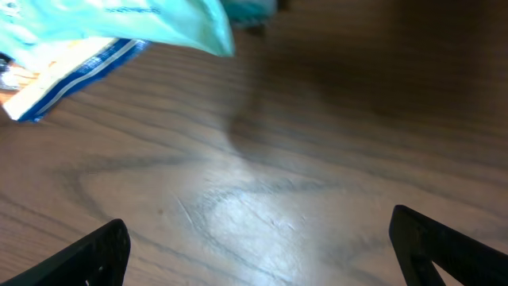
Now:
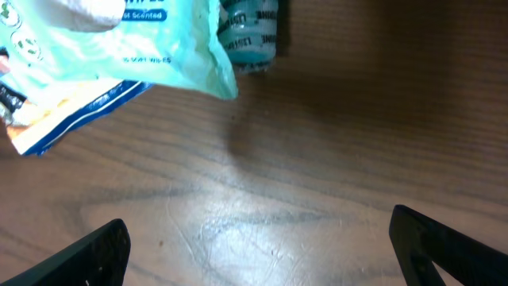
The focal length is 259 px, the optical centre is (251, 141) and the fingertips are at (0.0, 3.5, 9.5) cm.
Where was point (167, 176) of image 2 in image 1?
[164, 143]
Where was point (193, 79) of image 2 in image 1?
[185, 33]
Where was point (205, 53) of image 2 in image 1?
[198, 3]
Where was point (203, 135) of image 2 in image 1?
[201, 100]
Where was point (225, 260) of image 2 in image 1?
[225, 229]
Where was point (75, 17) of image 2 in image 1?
out of view
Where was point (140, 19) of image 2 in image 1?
out of view
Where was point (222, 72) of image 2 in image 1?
[217, 25]
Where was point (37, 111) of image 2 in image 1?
[26, 74]
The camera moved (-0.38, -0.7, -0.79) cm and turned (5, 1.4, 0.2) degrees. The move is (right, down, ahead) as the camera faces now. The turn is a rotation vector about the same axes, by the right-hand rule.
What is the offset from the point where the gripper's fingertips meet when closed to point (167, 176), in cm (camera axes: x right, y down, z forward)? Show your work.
In image 1: (164, 143)
Lens distortion: small
With the camera's turn undone = (164, 143) rotated by (-5, -1.4, -0.2) degrees = (157, 166)
Shift in x = 157 - 167 = -10 px
Pixels from centre = 157 - 251 = -94 px
Depth = (focal length * move right - pixels from centre * move ahead) / shift = (259 * (-0.38) - (-94) * (-0.79)) / (-10) = (-98.42 - 74.26) / (-10) = -172.68 / (-10) = 17.3 cm
Right of the camera = (x - centre x) * depth / focal length = (167 - 251) * 17.3 / 259 = -5.6 cm
Down from the camera = (y - centre y) * depth / focal length = (176 - 141) * 17.3 / 259 = 2.3 cm
Offset = (right, down, depth) - fingertips = (-5.6, 2.3, 17.3) - (0.0, 3.5, 9.5) = (-5.6, -1.2, 7.8) cm
Between the fingers? no
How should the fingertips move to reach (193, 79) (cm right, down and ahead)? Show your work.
In image 1: (185, 33)
Lens distortion: small
With the camera's turn undone = (185, 33) rotated by (-5, -1.4, -0.2) degrees = (180, 58)
Shift in y = 58 - 79 = -21 px
Pixels from centre = 58 - 141 = -83 px
Depth = (focal length * move down - pixels from centre * move ahead) / shift = (259 * (-0.7) - (-83) * (-0.79)) / (-21) = (-181.3 - 65.57) / (-21) = -246.87 / (-21) = 11.8 cm
Right of the camera = (x - centre x) * depth / focal length = (193 - 251) * 11.8 / 259 = -2.6 cm
Down from the camera = (y - centre y) * depth / focal length = (79 - 141) * 11.8 / 259 = -2.8 cm
Offset = (right, down, depth) - fingertips = (-2.6, -2.8, 11.8) - (0.0, 3.5, 9.5) = (-2.6, -6.3, 2.3) cm
Between the fingers? no
